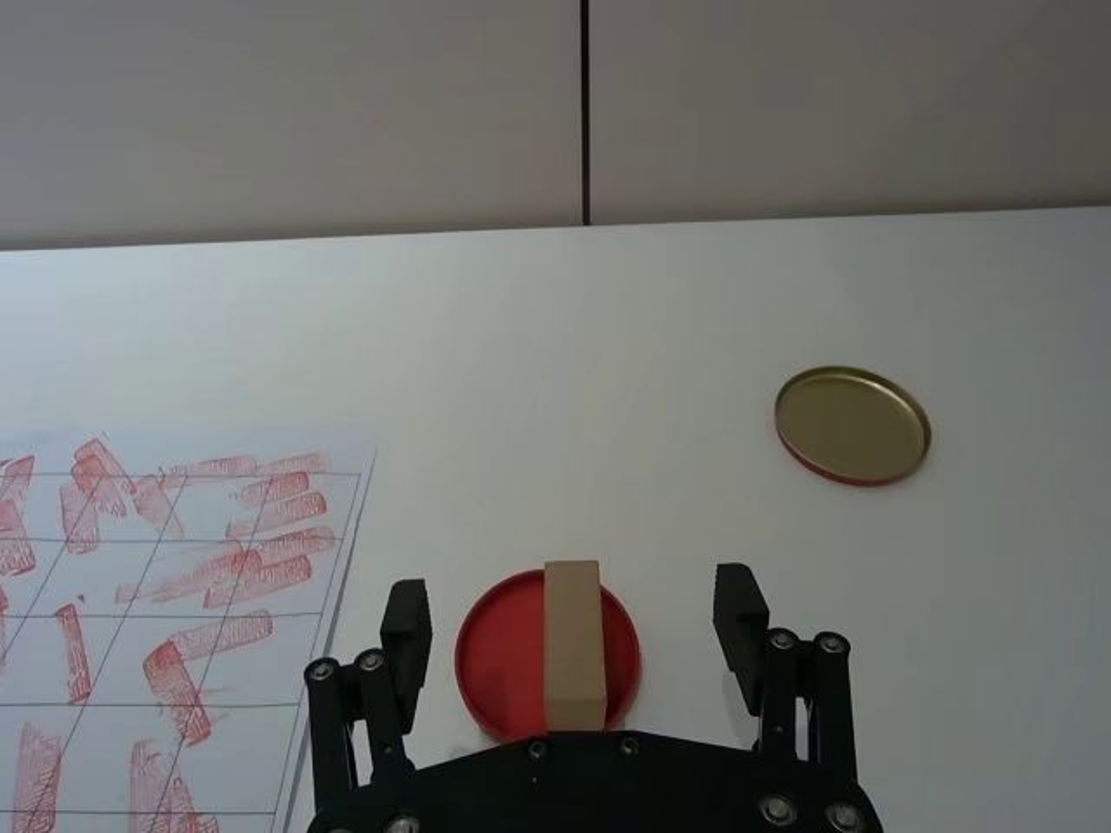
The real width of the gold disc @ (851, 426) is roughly 84 mm.
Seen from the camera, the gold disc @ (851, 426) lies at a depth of 380 mm.
